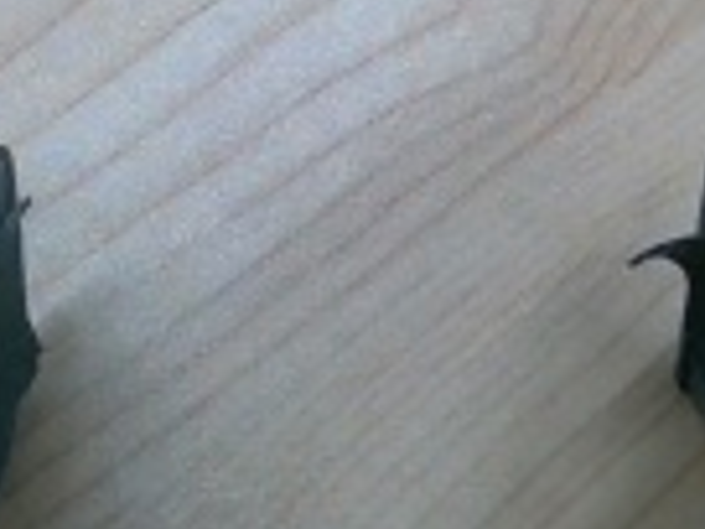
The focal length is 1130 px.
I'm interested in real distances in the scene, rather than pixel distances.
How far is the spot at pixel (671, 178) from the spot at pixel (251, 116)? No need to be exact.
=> 4 cm
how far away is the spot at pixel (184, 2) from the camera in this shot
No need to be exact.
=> 13 cm
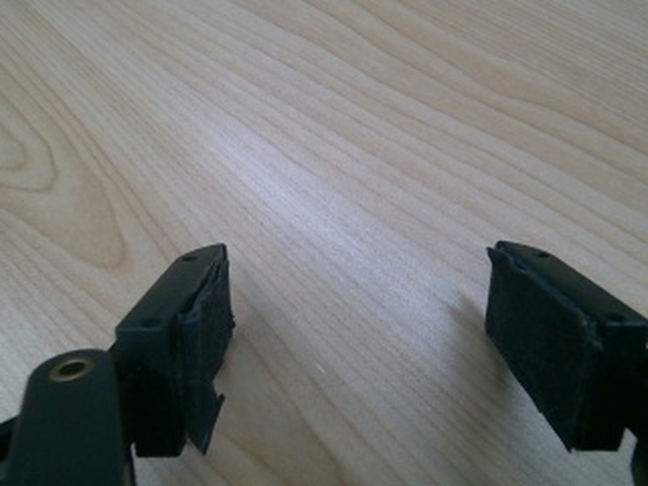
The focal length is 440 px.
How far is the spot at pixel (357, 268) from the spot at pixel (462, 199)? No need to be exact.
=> 4 cm
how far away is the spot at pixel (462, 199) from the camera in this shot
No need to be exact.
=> 13 cm
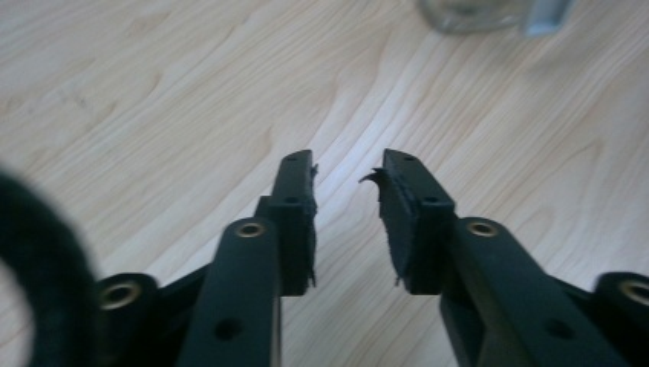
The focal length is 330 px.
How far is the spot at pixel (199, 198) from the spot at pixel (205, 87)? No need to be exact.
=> 8 cm
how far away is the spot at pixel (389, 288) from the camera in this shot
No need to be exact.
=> 14 cm
